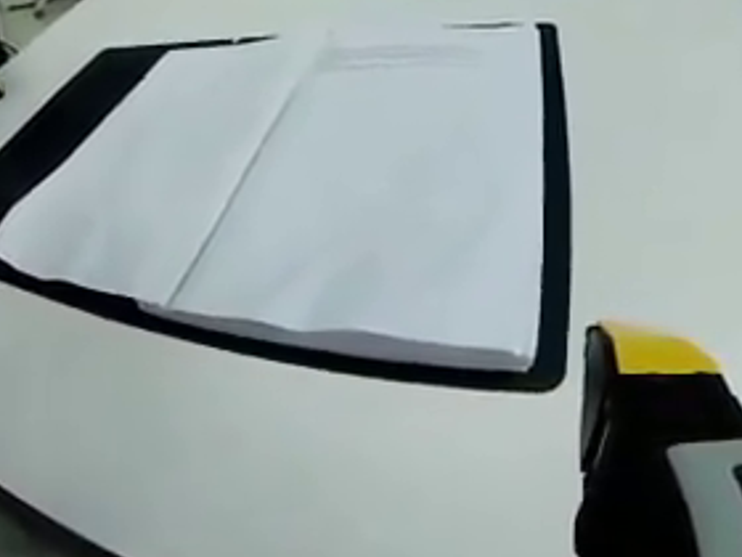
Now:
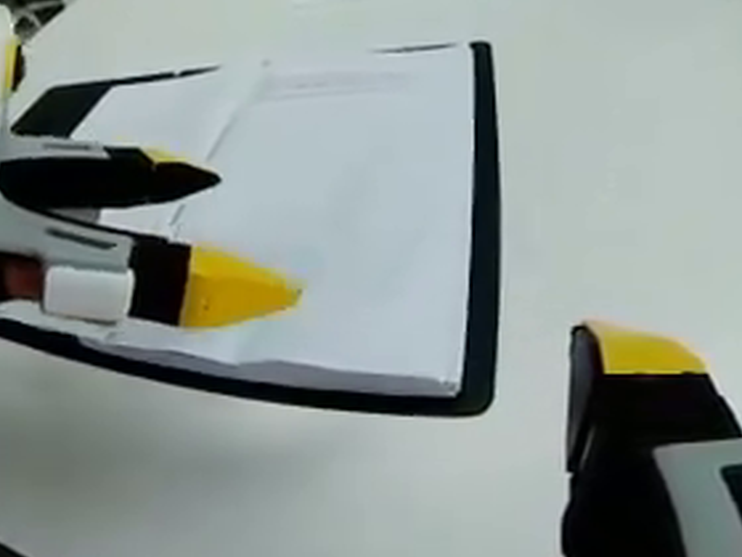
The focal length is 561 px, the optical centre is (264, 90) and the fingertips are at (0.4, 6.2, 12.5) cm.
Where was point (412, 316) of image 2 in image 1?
[486, 292]
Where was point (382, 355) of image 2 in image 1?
[456, 328]
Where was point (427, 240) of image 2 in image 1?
[499, 216]
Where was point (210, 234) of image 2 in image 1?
[274, 203]
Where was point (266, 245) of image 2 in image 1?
[332, 215]
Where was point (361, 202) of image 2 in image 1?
[431, 175]
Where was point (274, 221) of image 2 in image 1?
[339, 191]
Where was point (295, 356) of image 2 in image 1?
[366, 326]
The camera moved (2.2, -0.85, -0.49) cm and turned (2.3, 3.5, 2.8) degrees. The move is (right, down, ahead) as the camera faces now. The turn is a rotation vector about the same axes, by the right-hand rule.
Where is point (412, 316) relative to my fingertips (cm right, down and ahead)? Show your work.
Match in image 1: (486, 292)
Lens distortion: too large to triangulate
Depth ≈ 24.0 cm
Right of the camera ≈ 6.8 cm
Down from the camera ≈ 10.5 cm
Offset = (right, down, depth) - fingertips = (6.8, 10.5, 24.0) - (0.4, 6.2, 12.5) = (6.4, 4.3, 11.5) cm
Would the fingertips close on that exact spot? no
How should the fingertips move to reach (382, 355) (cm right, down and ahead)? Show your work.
Match in image 1: (456, 328)
Lens distortion: too large to triangulate
Depth ≈ 22.7 cm
Right of the camera ≈ 5.3 cm
Down from the camera ≈ 11.8 cm
Offset = (right, down, depth) - fingertips = (5.3, 11.8, 22.7) - (0.4, 6.2, 12.5) = (4.9, 5.6, 10.2) cm
Would the fingertips close on that exact spot? no
